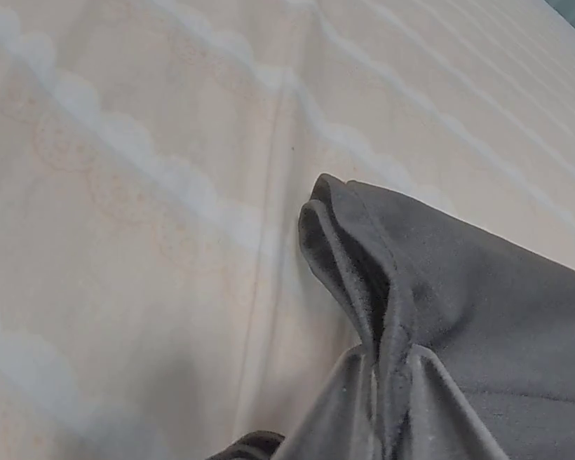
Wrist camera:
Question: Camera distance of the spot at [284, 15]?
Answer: 7.9 in

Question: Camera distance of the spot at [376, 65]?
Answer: 8.5 in

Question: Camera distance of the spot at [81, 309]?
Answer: 4.1 in

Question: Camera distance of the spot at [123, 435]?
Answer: 3.8 in

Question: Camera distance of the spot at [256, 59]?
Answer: 7.0 in

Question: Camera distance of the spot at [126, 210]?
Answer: 4.9 in

